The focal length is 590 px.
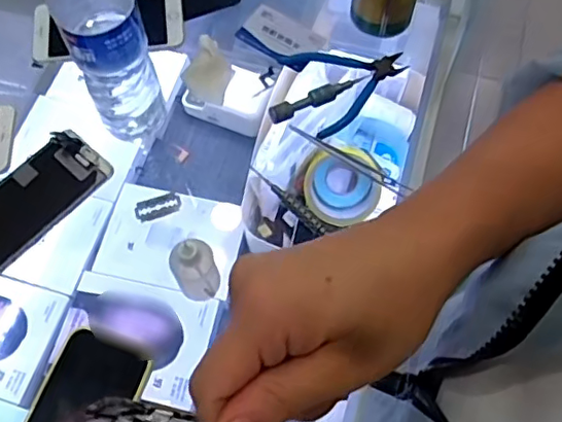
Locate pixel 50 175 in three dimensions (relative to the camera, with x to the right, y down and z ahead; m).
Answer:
(-0.216, -0.033, 0.546)

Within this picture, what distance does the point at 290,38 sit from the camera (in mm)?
608

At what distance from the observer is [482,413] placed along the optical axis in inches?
9.35

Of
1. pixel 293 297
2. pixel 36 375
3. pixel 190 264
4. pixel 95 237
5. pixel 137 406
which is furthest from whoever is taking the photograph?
pixel 95 237

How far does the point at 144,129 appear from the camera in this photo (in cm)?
54.7

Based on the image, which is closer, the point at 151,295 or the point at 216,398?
the point at 216,398

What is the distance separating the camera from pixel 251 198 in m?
0.75

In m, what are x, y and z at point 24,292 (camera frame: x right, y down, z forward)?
(-0.320, 0.102, 0.726)

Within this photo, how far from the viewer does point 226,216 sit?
7.468 feet

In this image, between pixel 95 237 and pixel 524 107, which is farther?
pixel 95 237

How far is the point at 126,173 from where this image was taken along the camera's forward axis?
792 mm

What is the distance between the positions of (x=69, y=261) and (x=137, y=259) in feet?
0.30

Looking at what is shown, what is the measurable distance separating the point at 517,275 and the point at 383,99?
22.35 inches

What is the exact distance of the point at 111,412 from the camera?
0.29 metres

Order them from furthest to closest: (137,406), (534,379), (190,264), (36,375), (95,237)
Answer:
(95,237) > (36,375) > (190,264) > (137,406) > (534,379)

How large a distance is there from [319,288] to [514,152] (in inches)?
5.40

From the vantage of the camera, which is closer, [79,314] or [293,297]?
[293,297]

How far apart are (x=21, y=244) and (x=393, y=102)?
50.6 centimetres

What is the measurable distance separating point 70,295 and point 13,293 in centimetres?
7.1

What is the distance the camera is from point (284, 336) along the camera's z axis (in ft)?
0.67

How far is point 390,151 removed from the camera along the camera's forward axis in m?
0.81

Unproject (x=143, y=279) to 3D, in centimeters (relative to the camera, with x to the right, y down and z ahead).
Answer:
(-17.0, 8.4, 72.3)

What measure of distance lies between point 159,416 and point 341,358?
0.12 m
